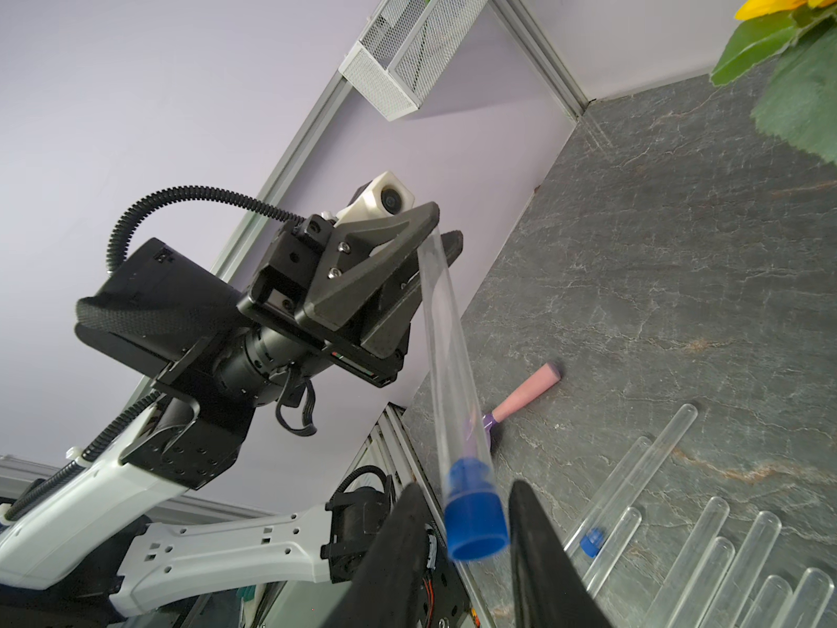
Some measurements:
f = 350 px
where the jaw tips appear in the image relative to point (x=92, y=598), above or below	Above
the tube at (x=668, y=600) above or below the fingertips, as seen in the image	Below
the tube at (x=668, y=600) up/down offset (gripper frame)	Down 23 cm
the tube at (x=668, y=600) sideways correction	Right 16 cm
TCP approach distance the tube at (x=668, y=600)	9 cm
